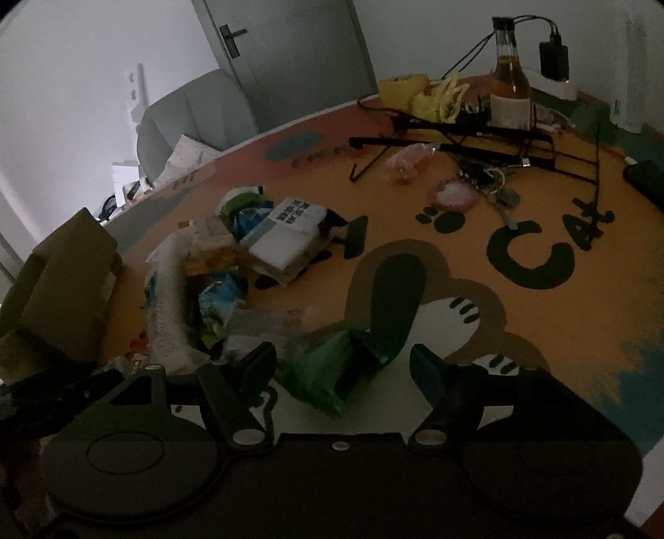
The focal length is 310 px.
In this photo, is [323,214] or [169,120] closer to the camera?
[323,214]

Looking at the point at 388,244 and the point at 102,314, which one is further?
the point at 102,314

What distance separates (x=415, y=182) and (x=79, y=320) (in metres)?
0.36

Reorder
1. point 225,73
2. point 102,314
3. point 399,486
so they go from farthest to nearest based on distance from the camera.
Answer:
point 225,73 > point 102,314 > point 399,486

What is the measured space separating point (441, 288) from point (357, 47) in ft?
6.35

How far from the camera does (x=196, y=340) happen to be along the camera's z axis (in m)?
0.19

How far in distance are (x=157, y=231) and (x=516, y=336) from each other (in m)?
0.43

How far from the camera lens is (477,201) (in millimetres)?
236

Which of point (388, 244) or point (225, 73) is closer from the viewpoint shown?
point (388, 244)

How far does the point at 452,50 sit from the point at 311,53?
1.08m

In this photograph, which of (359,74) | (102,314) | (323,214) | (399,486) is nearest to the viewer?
(399,486)

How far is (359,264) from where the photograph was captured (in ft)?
0.73

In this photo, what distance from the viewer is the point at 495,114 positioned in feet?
0.94

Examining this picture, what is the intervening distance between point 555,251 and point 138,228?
534 millimetres

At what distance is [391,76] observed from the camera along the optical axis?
1.41 metres

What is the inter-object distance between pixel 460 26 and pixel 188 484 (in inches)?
42.24

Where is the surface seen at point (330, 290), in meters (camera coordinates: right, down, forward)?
(-0.007, 0.012, 0.215)

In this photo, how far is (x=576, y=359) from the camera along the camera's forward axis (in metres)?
0.13

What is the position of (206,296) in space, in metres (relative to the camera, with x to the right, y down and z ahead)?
(-0.094, 0.016, 0.202)

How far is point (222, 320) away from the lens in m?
0.20

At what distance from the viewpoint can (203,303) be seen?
0.20 metres

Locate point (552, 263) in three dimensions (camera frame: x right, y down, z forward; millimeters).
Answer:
(143, -7, 175)

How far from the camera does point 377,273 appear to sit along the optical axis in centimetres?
21.3
